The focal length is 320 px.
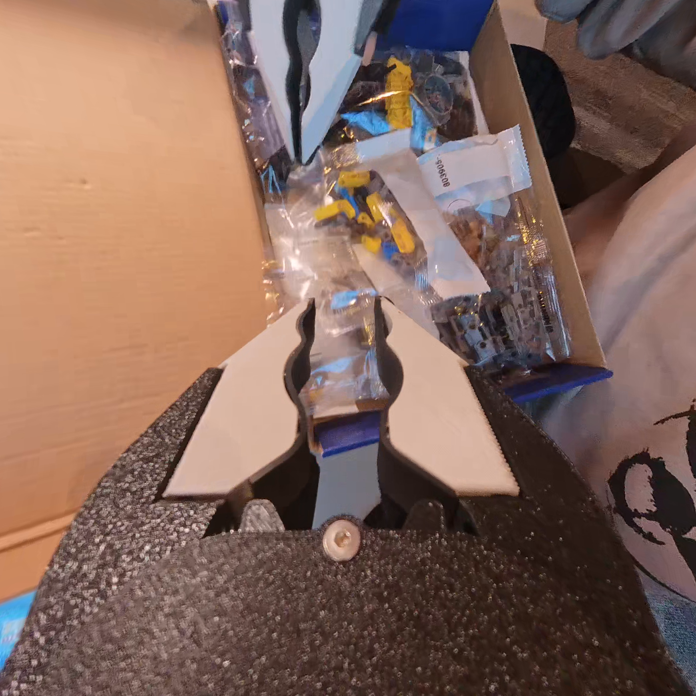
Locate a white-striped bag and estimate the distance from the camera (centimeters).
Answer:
(475, 168), 24.1 centimeters

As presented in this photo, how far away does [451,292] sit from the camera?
0.219 m

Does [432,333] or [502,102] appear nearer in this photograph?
[432,333]

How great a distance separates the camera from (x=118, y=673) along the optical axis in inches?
1.62

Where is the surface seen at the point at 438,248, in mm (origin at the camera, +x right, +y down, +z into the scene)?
(66, -73, 228)

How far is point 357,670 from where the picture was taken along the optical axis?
0.136 ft

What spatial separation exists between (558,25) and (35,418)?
7.309 ft

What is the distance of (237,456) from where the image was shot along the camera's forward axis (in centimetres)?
7.1

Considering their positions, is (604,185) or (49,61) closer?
(49,61)

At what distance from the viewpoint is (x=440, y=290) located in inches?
8.70

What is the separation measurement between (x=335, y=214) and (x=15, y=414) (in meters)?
0.203

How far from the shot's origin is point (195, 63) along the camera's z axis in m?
0.204

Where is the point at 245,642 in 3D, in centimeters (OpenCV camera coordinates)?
(-1.3, 3.8, 4.4)

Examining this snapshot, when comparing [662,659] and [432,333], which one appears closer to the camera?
[662,659]

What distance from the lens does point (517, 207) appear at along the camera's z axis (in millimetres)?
262

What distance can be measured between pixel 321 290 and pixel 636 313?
0.797 feet

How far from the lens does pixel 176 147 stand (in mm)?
191

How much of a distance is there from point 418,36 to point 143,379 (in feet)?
1.131
